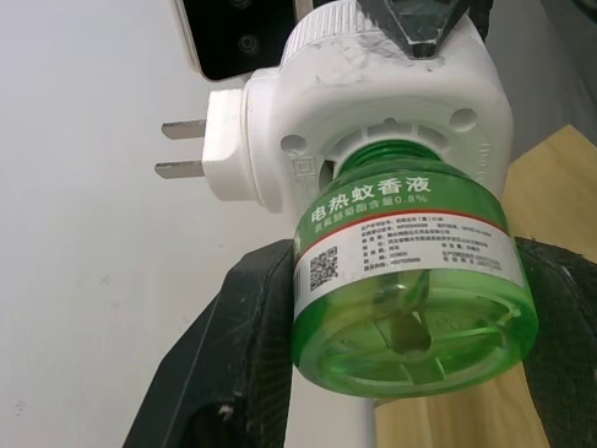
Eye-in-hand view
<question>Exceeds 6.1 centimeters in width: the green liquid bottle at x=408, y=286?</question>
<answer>No</answer>
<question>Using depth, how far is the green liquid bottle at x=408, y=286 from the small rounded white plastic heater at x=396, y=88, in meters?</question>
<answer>0.043 meters</answer>
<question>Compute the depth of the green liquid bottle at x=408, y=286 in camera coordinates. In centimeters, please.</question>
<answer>6.9 centimeters</answer>
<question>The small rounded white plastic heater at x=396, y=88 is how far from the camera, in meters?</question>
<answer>0.095 meters</answer>
